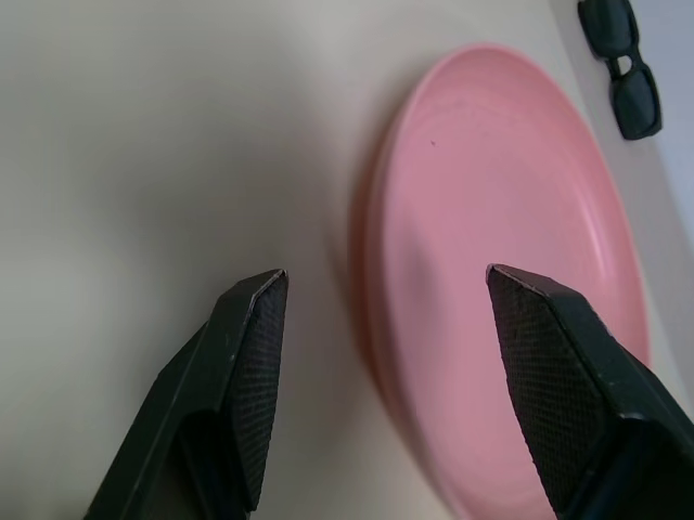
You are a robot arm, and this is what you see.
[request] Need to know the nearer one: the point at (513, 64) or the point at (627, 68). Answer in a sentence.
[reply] The nearer one is the point at (513, 64).
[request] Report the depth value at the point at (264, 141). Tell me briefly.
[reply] Depth: 11.7 cm.
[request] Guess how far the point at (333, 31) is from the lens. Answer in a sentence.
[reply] The camera is 14.7 cm from the point at (333, 31).
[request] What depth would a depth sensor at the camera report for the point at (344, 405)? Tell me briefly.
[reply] Around 11.0 cm.
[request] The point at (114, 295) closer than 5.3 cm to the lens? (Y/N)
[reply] N
